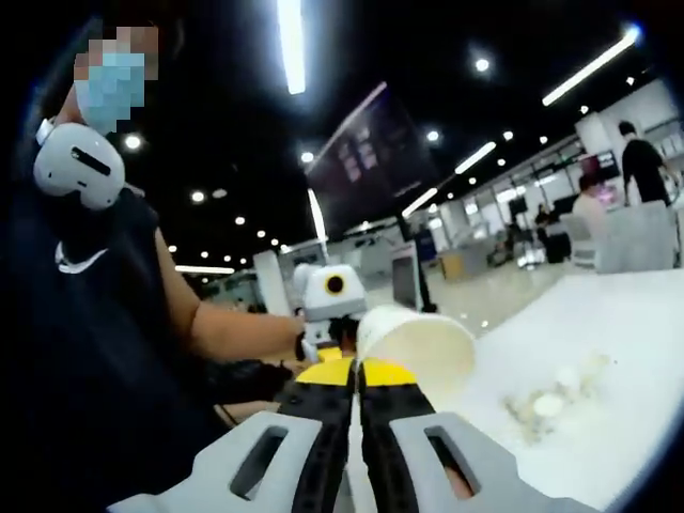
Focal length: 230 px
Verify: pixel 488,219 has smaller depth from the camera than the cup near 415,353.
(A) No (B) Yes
(A) No

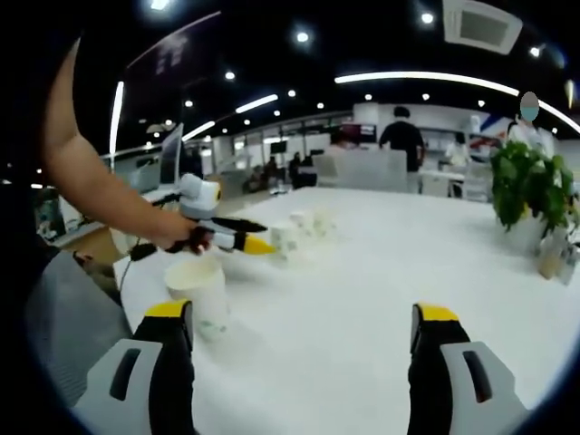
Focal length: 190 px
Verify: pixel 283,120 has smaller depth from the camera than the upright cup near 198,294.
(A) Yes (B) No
(B) No

